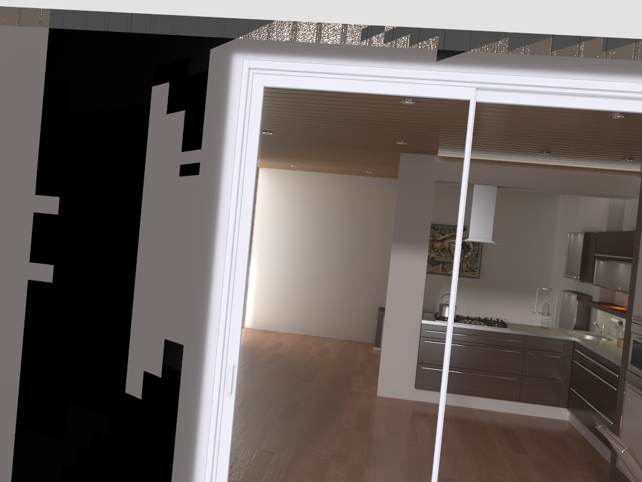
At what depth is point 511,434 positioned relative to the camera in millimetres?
5324

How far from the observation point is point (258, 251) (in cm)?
932

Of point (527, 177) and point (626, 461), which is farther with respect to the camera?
point (527, 177)

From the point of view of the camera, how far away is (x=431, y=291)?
8985 millimetres

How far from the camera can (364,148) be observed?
6.06 m

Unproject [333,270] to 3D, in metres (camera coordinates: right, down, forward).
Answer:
(0.20, 0.48, 9.17)

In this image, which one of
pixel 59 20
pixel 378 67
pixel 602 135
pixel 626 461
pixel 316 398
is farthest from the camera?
pixel 316 398

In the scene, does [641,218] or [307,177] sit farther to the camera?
[307,177]

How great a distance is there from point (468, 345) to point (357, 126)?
107 inches

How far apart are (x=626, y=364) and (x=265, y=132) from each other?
382 cm

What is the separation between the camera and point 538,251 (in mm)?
8775

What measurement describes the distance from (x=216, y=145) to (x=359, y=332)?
672 centimetres

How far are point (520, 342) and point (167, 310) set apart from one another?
4.24 m

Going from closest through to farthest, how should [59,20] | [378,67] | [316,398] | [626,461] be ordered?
[378,67], [59,20], [626,461], [316,398]

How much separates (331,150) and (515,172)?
205 centimetres

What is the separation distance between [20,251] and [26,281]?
6.4 inches

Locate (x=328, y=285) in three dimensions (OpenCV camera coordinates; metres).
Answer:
(0.13, 0.73, 9.18)

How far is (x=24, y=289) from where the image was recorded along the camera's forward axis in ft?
9.68

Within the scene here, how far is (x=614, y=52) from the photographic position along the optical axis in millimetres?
2577

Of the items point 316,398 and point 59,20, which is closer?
point 59,20

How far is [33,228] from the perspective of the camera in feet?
9.64

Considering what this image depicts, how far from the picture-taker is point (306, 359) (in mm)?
7556

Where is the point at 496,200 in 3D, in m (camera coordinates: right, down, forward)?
(2.80, -0.64, 8.84)
